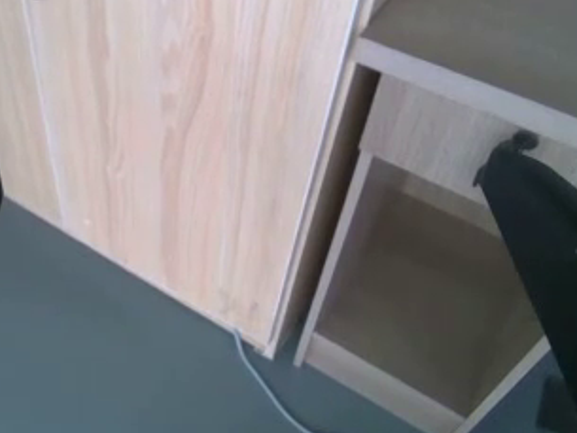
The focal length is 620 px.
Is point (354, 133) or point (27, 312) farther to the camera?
point (27, 312)

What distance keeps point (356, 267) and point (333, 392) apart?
0.209 meters

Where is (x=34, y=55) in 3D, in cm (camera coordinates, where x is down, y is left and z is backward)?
(-21.5, 33.8, -78.2)

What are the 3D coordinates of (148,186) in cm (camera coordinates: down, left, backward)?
(-4.2, 19.9, -86.1)

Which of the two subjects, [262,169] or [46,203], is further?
[46,203]

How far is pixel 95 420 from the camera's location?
95.0cm

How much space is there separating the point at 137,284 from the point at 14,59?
0.462 meters

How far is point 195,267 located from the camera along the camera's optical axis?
3.109 ft

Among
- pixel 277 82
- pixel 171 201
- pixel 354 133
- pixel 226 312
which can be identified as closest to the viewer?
pixel 277 82

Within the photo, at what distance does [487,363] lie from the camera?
989 millimetres

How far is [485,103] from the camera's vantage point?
56.4cm

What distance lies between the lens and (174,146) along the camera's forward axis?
2.560 ft

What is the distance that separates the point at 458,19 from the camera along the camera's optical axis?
2.013 feet

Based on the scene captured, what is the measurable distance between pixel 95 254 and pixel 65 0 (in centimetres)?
54.5

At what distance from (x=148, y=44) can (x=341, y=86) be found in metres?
0.227

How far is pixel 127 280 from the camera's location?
1098 mm

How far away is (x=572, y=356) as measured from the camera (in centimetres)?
11.1

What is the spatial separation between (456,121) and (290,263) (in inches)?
12.53

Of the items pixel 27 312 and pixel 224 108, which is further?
pixel 27 312

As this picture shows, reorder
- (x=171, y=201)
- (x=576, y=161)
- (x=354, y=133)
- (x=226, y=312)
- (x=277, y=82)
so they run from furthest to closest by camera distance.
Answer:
(x=226, y=312) > (x=171, y=201) > (x=354, y=133) > (x=277, y=82) > (x=576, y=161)

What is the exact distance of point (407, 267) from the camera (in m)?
1.089

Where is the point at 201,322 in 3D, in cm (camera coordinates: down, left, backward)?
(18.5, 15.3, -107.7)

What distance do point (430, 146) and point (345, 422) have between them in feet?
1.850
